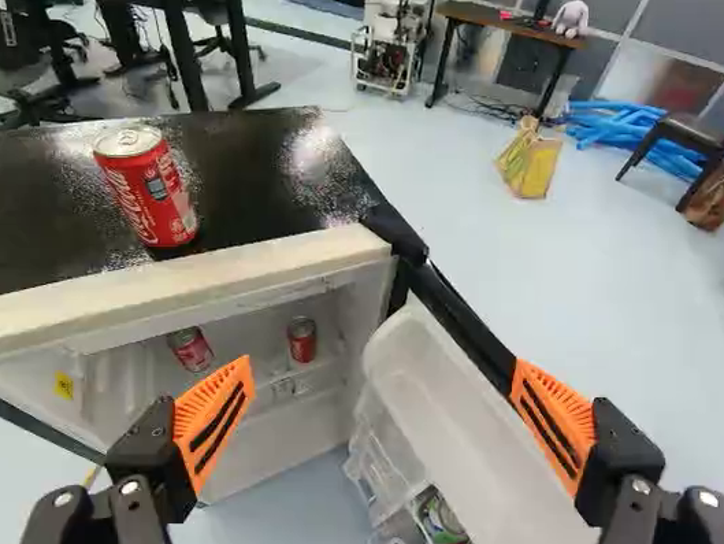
Say whether the spot at pixel (326, 491) is located less than 200 centimetres from the camera that shot this. (Y/N)
Answer:
Y
What's the range from the camera to the spot at pixel (292, 456) in centimetres? A rough figure will do. Answer in a sentence.
Answer:
It's about 87 centimetres away.
If I'm looking through this camera, how far away is the spot at pixel (69, 15) in centimetres? A rough figure will do. Answer in a sentence.
Answer:
It's 361 centimetres away.
which of the spot at pixel (615, 233) and the spot at pixel (694, 71) does the camera see from farther away
Answer in a sentence.
Answer:
The more distant is the spot at pixel (694, 71).
